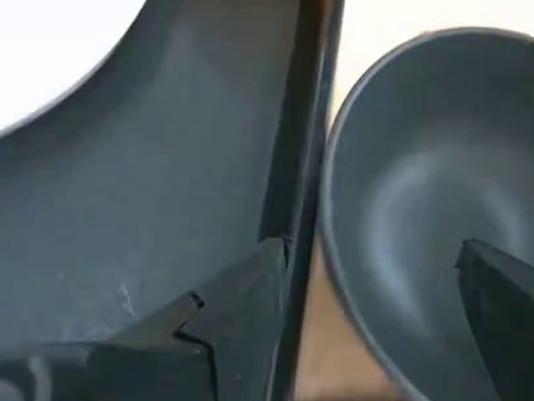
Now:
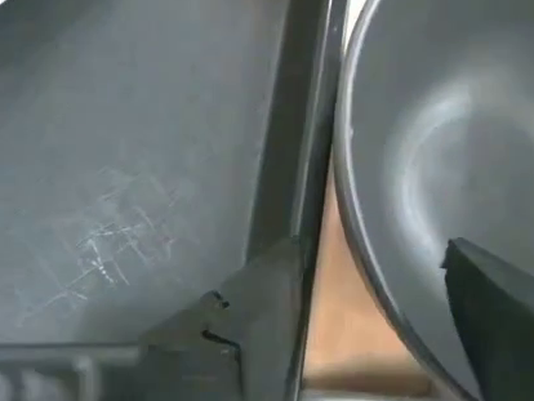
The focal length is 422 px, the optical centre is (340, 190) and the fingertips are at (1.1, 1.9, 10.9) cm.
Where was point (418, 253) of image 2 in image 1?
[390, 296]
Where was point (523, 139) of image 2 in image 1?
[479, 200]
